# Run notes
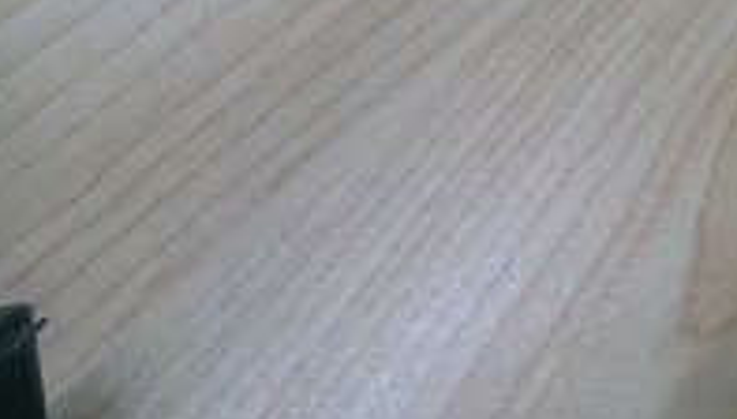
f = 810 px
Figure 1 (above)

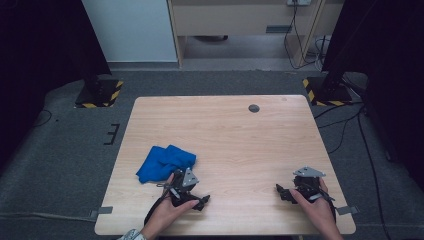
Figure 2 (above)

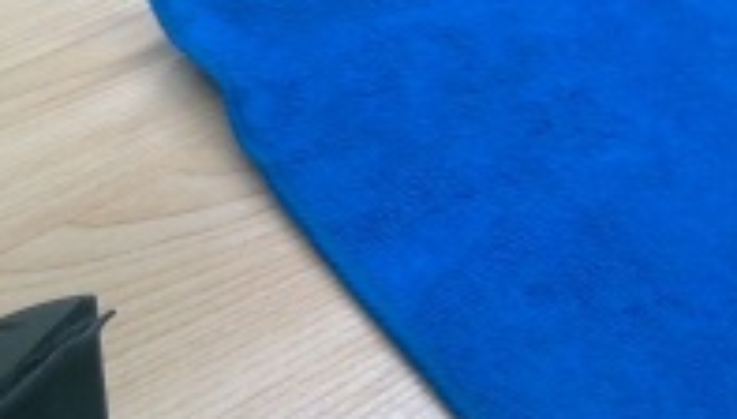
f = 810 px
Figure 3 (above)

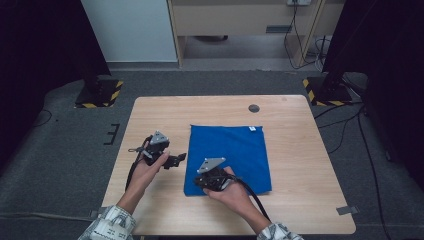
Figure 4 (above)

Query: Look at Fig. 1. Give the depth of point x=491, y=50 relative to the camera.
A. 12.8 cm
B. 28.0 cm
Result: A
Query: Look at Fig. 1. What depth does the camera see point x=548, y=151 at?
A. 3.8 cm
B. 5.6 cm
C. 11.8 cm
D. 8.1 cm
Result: C
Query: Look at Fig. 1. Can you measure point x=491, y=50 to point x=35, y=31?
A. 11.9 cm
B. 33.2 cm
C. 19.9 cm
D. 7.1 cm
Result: D
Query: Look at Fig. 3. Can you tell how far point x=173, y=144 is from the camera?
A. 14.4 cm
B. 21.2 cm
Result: B
